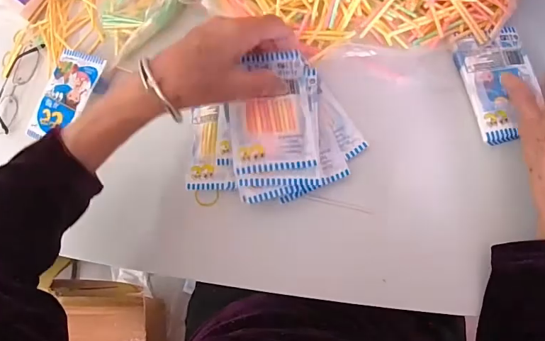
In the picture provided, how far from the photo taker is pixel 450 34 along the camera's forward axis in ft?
1.192

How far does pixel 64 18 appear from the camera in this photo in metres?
0.477

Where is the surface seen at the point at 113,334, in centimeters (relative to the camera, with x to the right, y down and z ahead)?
(-23.0, 23.0, 56.3)

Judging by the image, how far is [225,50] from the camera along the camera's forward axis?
0.296 meters

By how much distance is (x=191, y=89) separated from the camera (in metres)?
0.286

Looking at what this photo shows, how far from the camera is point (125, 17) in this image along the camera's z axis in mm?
422

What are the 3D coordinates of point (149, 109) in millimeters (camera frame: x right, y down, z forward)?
(-83, -43, 285)

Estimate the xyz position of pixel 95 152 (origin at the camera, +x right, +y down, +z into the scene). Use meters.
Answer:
(-0.124, -0.015, 0.288)

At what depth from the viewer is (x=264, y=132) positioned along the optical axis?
34.9 centimetres

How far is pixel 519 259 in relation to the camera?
0.993ft

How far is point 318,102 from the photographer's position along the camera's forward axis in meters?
0.368

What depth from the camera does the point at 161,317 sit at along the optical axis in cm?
100.9
